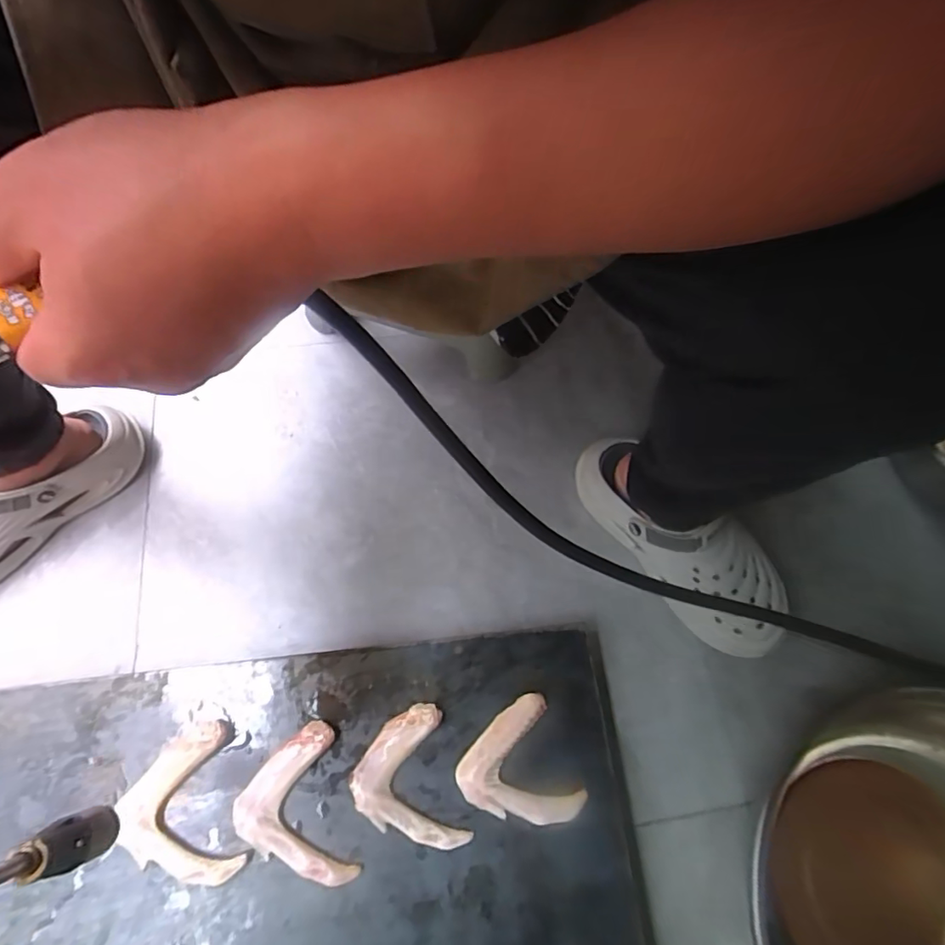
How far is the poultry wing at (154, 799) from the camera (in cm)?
44.2
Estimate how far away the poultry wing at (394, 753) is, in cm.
46.0
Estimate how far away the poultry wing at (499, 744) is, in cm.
46.8
